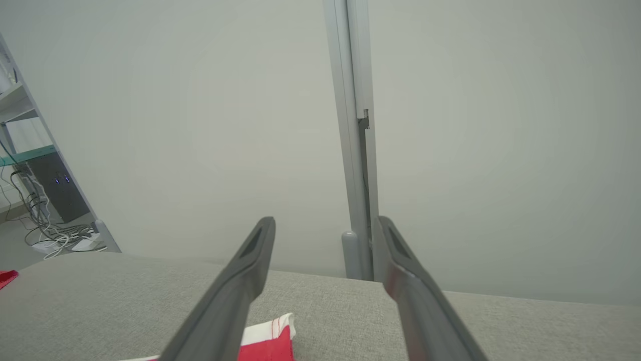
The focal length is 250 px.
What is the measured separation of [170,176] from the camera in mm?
699

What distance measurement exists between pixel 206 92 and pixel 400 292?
0.601 meters

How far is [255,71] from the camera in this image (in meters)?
0.484

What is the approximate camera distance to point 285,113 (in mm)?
503

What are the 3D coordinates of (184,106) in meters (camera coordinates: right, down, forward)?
(-0.320, -0.222, 0.577)

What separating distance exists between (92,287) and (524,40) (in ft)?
2.196

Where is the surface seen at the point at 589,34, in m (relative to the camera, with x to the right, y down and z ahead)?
(0.354, -0.218, 0.299)

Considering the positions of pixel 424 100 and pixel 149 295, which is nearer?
pixel 149 295

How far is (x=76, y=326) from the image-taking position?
24.3 centimetres

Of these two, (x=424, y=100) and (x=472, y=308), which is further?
(x=424, y=100)

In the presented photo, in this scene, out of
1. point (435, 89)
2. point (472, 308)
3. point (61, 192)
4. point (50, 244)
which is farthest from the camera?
point (61, 192)

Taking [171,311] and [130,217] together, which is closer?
[171,311]

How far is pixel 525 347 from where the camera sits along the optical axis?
6.73 inches

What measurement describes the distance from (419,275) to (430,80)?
1.332 ft

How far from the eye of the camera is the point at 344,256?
614mm

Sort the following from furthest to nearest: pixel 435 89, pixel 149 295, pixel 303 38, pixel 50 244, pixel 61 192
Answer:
pixel 61 192 > pixel 50 244 > pixel 303 38 > pixel 435 89 > pixel 149 295

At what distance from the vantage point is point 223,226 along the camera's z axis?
718mm

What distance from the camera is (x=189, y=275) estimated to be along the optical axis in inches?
12.39

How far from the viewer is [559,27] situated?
0.308 meters

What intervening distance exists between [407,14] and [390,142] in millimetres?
193

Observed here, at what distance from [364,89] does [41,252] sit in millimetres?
1871

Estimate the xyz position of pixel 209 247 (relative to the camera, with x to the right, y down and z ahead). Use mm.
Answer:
(-351, 150, 784)

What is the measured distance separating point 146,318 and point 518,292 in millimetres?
633
